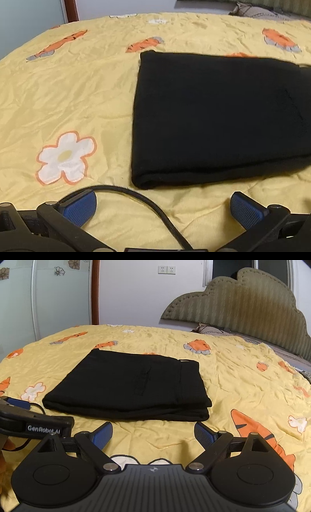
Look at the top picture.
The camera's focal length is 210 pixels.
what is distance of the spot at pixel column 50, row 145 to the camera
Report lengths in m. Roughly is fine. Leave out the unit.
0.20
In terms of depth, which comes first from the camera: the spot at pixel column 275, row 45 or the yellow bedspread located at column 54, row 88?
yellow bedspread located at column 54, row 88
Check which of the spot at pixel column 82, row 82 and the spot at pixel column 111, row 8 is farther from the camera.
spot at pixel column 111, row 8
